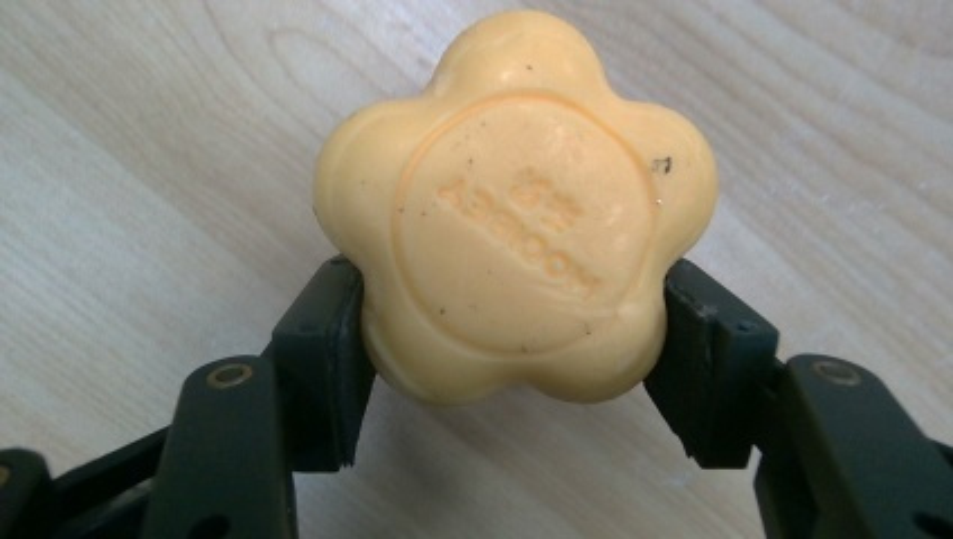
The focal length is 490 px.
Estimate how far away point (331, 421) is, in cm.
6.9
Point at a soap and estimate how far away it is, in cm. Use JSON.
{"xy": [518, 187], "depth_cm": 6.6}
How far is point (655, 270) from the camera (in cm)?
7.4
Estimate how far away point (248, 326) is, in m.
0.12
